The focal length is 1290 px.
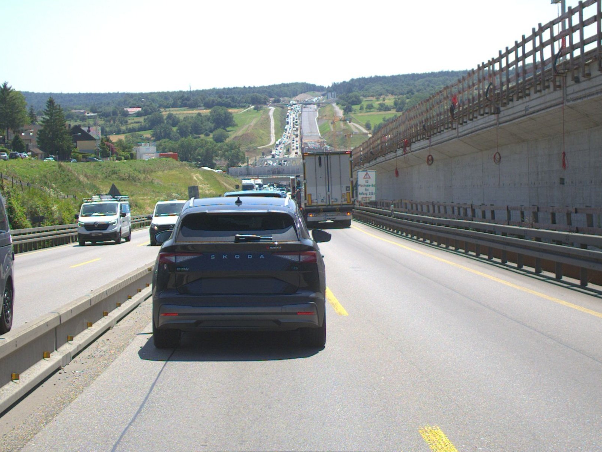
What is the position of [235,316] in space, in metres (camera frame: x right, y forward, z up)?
(-0.63, 12.41, -0.86)

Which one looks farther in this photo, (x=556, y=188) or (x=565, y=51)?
(x=556, y=188)

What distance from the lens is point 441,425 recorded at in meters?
9.00

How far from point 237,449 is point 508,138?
41344 mm

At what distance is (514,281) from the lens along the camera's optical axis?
24.4 m

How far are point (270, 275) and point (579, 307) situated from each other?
779 cm

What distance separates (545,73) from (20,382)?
2900cm

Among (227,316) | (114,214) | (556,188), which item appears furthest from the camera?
(114,214)

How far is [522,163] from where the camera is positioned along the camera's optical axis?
4756cm

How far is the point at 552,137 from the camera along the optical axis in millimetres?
42049

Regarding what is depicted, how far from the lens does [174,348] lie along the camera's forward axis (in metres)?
13.1

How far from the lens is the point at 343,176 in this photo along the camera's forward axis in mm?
66990

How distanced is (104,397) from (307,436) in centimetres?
239

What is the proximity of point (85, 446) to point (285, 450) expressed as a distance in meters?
1.26

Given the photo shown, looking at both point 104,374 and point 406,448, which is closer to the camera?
point 406,448

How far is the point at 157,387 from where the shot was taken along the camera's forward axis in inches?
423

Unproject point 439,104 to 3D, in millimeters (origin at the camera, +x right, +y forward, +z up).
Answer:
(6834, 63566, 5948)

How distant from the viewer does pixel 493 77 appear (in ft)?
154

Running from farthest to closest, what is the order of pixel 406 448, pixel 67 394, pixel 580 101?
pixel 580 101 > pixel 67 394 > pixel 406 448

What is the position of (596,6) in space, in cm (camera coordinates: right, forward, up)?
(718, 3136, 528)

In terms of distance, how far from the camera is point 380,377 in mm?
11391

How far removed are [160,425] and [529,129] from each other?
3513 centimetres

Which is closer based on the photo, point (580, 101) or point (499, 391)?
point (499, 391)
